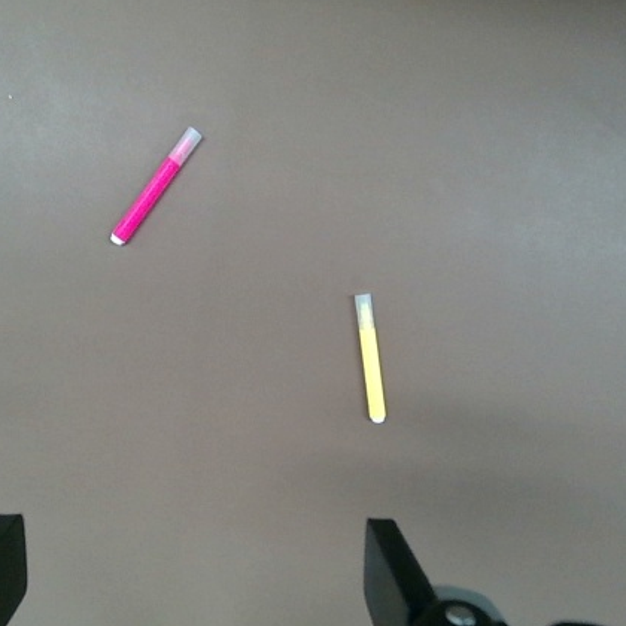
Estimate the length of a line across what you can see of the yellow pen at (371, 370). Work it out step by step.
Real size ~ 13.3 cm
Endpoints: (362, 293), (378, 422)
Size in pixels = sqrt((378 - 362)**2 + (422 - 293)**2) = 130 px
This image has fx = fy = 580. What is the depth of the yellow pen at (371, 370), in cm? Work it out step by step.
Depth = focal length * real size / size in pixels = 580 * 13.3 / 130 = 59.3 cm
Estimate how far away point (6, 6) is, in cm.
54.0
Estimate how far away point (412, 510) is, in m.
0.608
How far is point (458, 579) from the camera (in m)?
0.620
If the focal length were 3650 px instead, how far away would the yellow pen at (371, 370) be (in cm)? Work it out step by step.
Depth = focal length * real size / size in pixels = 3650 * 13.3 / 130 = 373.4 cm
